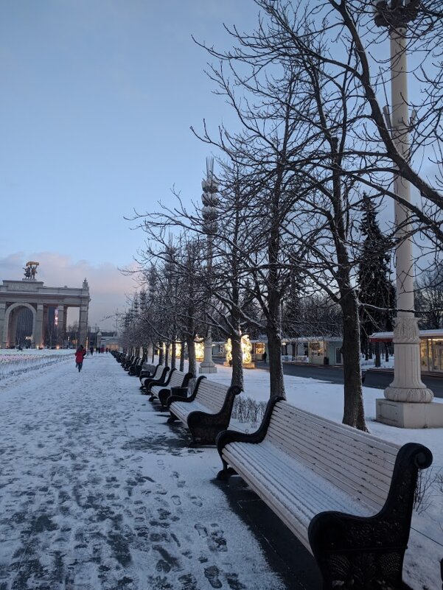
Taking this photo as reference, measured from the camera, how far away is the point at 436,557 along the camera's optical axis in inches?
139

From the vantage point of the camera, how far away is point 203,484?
5.49 metres

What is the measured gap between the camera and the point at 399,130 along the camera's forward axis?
4.16 meters

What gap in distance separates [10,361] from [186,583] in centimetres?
2923

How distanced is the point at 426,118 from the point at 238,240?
21.8ft

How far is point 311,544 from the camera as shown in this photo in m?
2.75

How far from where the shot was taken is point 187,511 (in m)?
4.56

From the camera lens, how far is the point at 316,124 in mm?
5215

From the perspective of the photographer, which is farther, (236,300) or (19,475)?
(236,300)

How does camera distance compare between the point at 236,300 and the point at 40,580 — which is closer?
the point at 40,580

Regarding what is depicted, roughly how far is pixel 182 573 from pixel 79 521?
4.47 ft

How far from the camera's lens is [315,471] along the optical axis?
431cm

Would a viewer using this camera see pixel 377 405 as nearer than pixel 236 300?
Yes

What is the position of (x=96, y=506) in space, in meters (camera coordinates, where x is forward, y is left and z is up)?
(4.66, 1.23, -2.08)

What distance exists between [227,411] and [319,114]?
453 cm

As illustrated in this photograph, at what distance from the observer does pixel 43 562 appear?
349cm

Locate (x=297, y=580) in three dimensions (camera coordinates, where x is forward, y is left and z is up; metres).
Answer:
(3.27, -0.53, -1.98)

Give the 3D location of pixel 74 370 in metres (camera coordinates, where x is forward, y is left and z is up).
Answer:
(32.22, 9.98, -5.12)

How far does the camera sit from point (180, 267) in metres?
10.0

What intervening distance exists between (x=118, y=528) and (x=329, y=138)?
15.1ft

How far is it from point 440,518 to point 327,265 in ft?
9.89

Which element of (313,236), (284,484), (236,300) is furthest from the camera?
(236,300)

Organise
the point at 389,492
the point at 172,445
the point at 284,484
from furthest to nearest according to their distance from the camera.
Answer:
the point at 172,445 → the point at 284,484 → the point at 389,492
